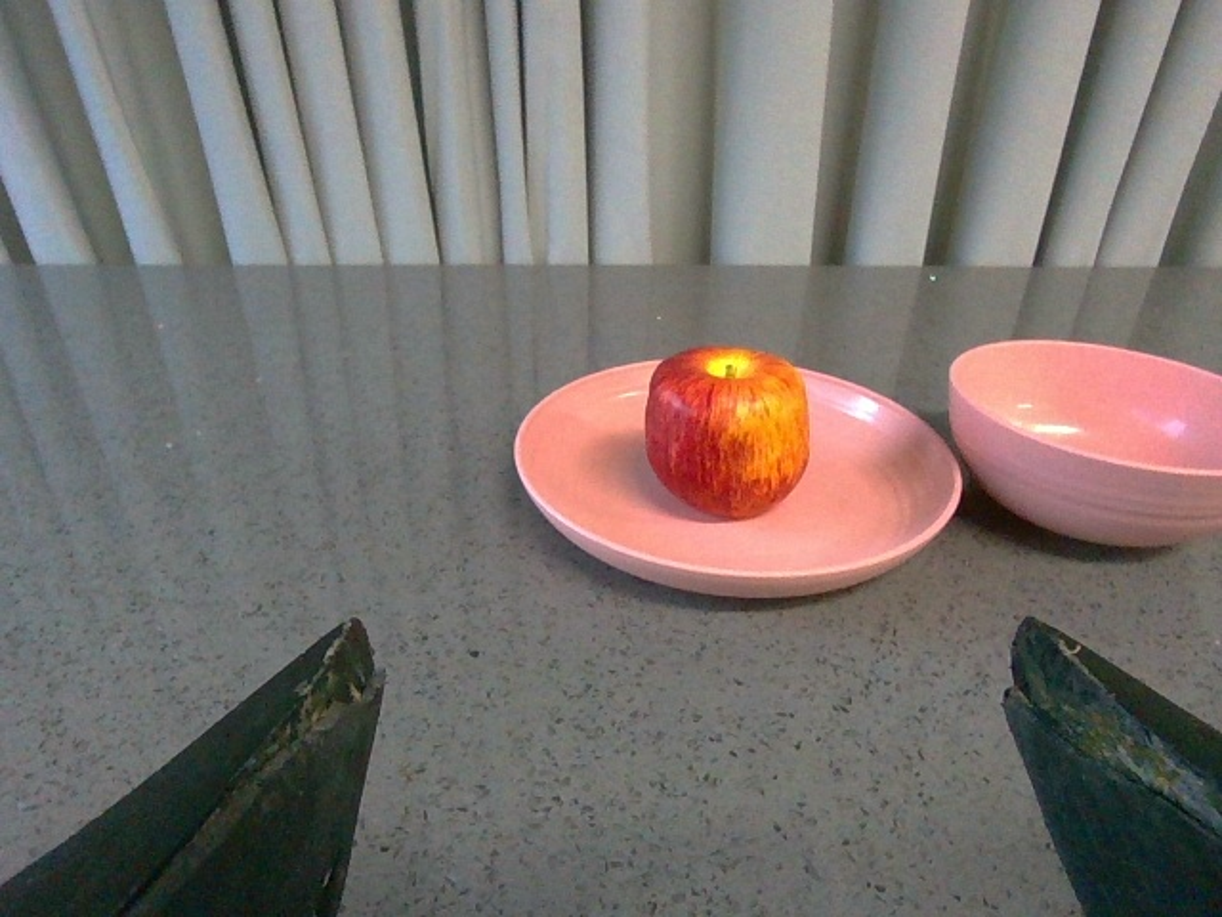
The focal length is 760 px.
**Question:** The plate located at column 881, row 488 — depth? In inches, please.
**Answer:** 13.9 inches

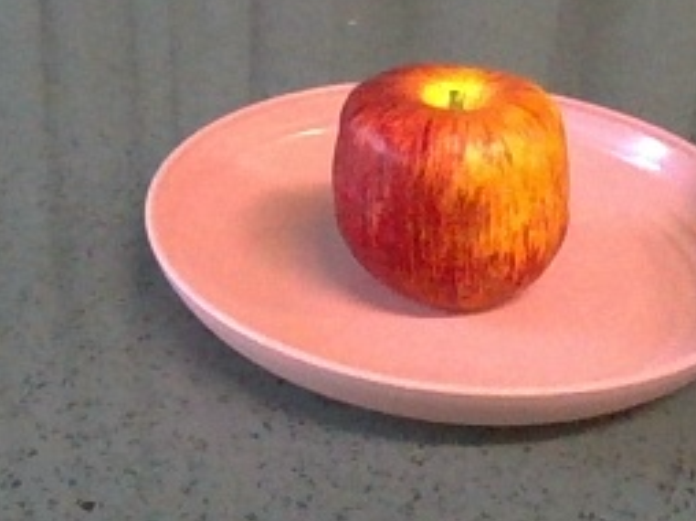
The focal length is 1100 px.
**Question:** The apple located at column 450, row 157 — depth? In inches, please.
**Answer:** 11.7 inches

